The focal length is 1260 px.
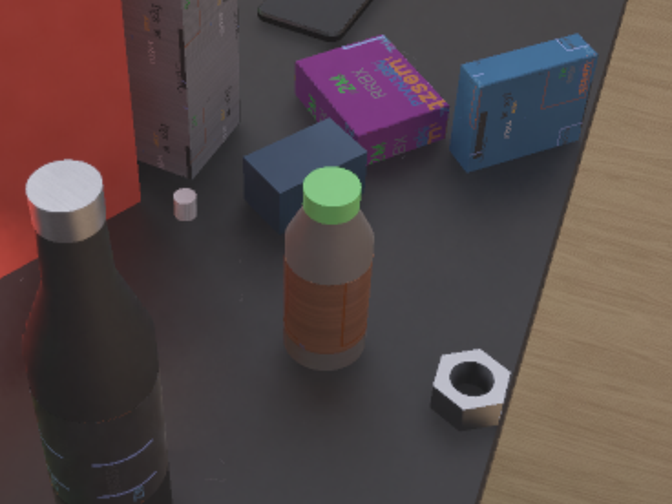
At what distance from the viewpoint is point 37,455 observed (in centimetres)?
67.5

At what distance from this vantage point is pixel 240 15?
96.0 cm

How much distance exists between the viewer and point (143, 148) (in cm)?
83.1

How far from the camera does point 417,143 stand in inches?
33.72

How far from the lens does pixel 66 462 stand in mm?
579

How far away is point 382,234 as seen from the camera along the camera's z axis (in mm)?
802

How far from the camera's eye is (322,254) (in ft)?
2.17

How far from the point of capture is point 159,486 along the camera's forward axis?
0.62 meters

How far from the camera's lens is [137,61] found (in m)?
0.78
